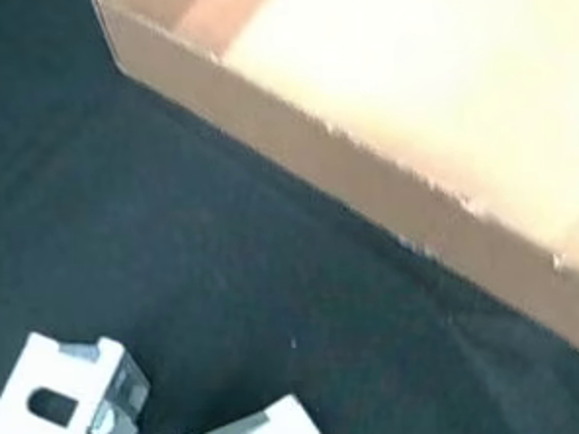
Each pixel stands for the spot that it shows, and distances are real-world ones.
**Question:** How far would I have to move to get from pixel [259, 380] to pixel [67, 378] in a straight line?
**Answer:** 55 millimetres.

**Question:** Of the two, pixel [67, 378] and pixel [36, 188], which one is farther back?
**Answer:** Pixel [36, 188].

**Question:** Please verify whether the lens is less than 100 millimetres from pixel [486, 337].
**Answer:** Nope.

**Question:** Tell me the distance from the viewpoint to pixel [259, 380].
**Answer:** 220 millimetres.

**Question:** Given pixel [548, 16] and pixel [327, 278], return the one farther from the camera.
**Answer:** Pixel [548, 16].

